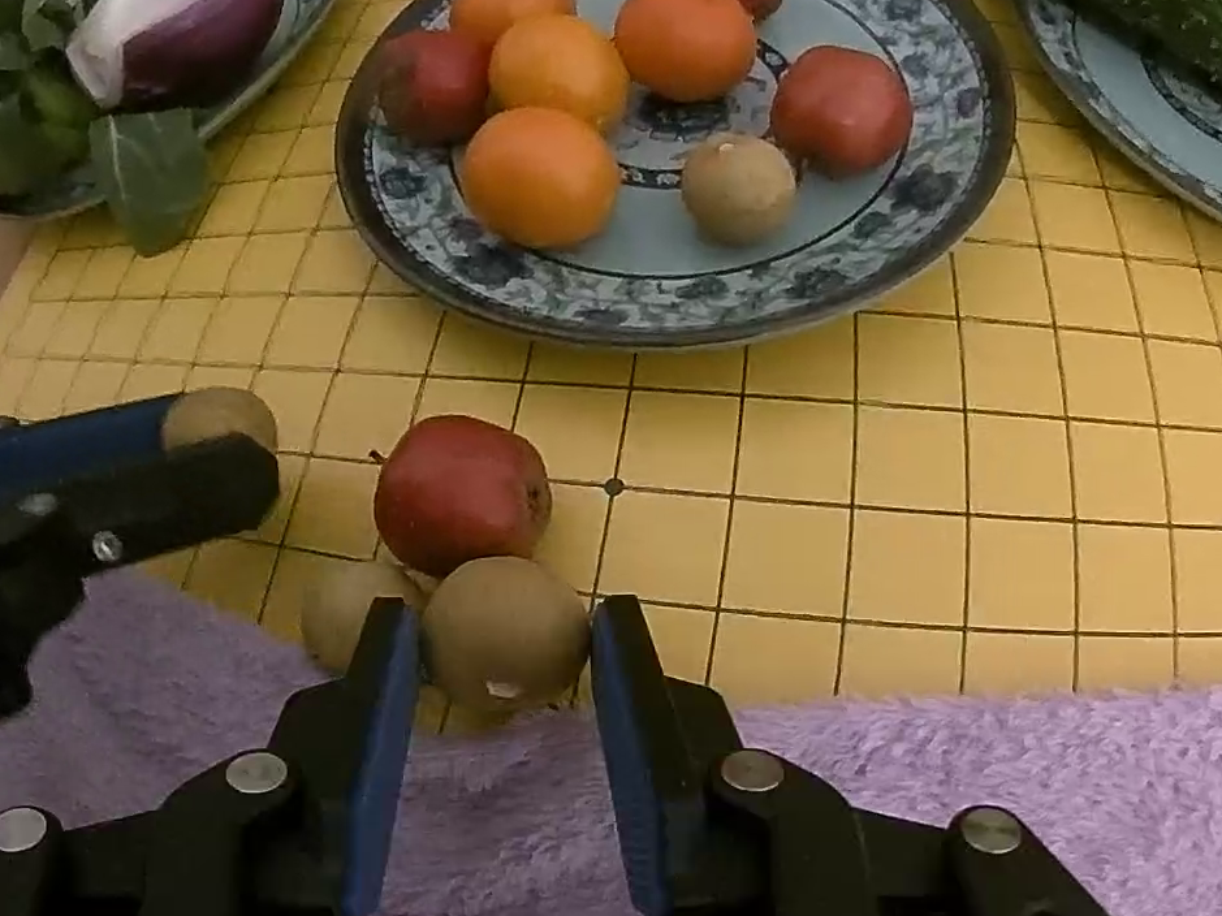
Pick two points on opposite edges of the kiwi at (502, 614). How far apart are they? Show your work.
Real size ≈ 2.4 cm
Opposite edges: (490, 559), (522, 705)
Size in pixels = √((522 − 490)² + (705 − 559)²) = 149 px
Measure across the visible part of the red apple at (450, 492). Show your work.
Real size ≈ 3.1 cm
Opposite edges: (374, 511), (545, 470)
Size in pixels = √((545 − 374)² + (511 − 470)²) = 176 px
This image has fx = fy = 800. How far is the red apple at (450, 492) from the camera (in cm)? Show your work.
Depth = focal length × real size / size in pixels = 800 × 3.1 / 176 = 14.1 cm
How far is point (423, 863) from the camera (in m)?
0.122
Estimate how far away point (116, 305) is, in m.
0.227
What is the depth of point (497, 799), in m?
0.122
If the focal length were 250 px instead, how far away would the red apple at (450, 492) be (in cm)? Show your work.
Depth = focal length × real size / size in pixels = 250 × 3.1 / 176 = 4.4 cm
